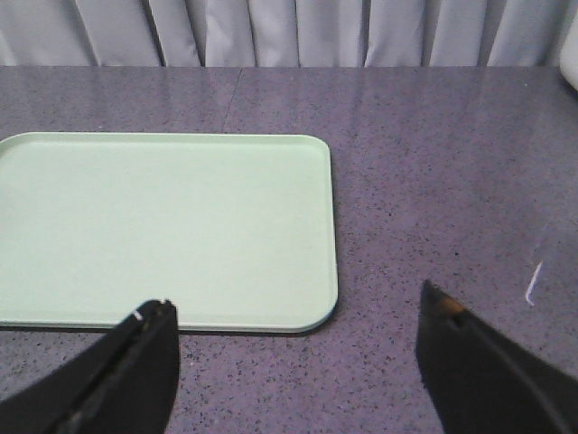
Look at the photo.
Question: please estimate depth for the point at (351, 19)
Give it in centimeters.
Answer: Depth: 68.3 centimeters.

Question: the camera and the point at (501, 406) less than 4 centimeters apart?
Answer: no

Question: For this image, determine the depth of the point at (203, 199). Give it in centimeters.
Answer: Maybe 43.8 centimeters.

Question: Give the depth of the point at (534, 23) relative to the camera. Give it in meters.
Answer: The depth is 0.657 meters.

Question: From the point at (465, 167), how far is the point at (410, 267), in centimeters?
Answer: About 17.1 centimeters, straight-line.

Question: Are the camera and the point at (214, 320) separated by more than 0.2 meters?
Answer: yes

